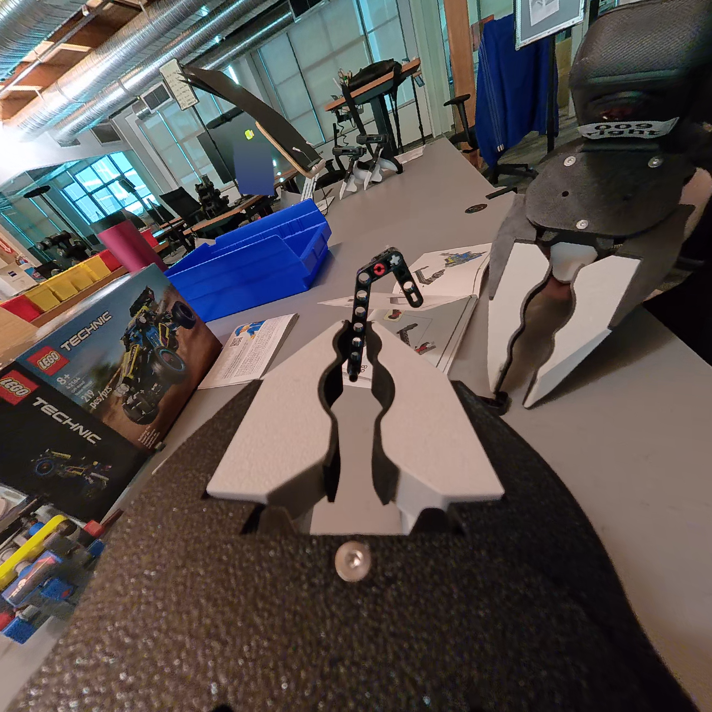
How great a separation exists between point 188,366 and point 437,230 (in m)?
0.434

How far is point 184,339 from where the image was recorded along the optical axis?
38.7 cm

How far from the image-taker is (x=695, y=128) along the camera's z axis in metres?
0.152

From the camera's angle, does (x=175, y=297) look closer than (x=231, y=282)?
Yes

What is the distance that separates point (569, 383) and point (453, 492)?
0.185 metres

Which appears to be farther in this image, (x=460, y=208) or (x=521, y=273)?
(x=460, y=208)

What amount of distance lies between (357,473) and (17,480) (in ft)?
0.826

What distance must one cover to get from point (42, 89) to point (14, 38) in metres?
3.040

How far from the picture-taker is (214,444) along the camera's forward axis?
0.246 ft

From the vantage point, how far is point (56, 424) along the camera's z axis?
24.6cm

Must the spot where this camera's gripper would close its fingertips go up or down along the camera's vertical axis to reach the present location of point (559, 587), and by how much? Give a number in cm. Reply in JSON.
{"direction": "down", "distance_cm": 5.3}

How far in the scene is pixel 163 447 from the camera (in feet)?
1.040

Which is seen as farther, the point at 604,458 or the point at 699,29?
the point at 604,458

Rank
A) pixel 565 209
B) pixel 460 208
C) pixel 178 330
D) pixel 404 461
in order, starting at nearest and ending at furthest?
pixel 404 461, pixel 565 209, pixel 178 330, pixel 460 208

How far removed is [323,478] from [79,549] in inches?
10.11

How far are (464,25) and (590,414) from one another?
408.5 centimetres

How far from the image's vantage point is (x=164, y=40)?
450.6 cm

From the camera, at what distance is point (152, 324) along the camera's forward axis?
347 mm

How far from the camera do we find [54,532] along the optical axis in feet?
0.626

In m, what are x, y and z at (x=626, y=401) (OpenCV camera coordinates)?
(0.163, 0.027, 0.179)

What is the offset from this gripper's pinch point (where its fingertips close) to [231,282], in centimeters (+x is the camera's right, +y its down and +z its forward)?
(-21.0, -11.0, 35.1)

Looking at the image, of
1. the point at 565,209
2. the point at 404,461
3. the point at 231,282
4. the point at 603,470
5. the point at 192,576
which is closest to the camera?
the point at 192,576

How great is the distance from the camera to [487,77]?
1952mm

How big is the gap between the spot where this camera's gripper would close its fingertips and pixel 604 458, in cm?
15.2

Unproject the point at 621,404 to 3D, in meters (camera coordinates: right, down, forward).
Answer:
(0.159, 0.029, 0.179)

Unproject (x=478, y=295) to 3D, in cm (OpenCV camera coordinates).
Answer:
(12.8, -6.3, 31.4)

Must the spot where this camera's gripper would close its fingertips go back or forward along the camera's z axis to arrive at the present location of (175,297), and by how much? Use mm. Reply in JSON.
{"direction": "forward", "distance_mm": 237}
